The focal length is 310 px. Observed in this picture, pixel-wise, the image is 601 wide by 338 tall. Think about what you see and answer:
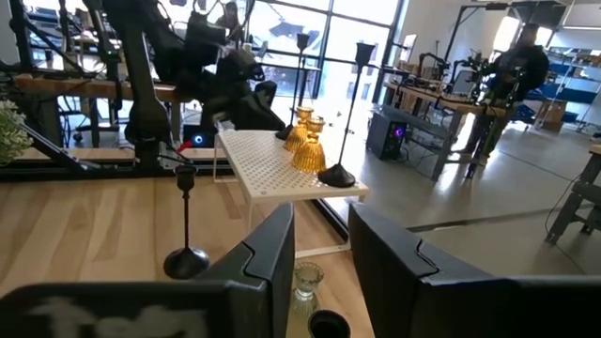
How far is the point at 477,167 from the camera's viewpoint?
12.637ft

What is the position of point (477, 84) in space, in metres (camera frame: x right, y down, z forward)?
(1.952, -0.907, 3.309)

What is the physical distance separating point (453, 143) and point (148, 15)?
326.2 cm

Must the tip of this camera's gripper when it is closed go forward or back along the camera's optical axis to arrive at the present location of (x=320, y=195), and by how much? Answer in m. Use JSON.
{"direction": "forward", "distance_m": 0.394}

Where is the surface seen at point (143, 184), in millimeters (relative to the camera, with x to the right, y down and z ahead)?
(-357, 40, 699)

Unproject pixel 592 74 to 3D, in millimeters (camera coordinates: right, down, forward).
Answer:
(4665, -1469, 4814)

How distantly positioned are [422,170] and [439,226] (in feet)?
4.023

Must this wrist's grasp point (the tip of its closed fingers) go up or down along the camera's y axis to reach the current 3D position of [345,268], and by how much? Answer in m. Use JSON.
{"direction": "down", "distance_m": 0.163}

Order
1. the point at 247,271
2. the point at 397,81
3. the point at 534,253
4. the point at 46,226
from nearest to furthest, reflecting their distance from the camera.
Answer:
the point at 247,271, the point at 46,226, the point at 534,253, the point at 397,81

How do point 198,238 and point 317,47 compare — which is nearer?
point 198,238

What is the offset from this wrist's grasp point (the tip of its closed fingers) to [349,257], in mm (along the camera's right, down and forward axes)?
(86, 151, 465)

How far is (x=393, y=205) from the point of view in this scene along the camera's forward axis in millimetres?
2674

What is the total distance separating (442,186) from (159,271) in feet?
10.710

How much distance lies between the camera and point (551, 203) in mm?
3198

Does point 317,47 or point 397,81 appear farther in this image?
point 317,47

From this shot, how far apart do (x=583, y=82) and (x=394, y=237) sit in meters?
6.776

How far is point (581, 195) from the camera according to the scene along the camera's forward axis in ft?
7.331

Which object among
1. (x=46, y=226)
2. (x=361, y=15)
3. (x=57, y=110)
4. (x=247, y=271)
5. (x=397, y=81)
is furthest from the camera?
(x=361, y=15)

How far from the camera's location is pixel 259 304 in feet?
0.157

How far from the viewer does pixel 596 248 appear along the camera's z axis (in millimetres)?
2452

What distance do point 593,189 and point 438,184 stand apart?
4.109 ft

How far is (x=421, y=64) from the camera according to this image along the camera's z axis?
13.248 feet

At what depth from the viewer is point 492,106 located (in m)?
3.257

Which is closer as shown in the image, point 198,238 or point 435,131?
point 198,238

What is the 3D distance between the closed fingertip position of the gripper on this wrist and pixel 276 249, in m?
0.042

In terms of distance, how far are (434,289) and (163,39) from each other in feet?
2.049

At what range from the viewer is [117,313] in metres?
0.034
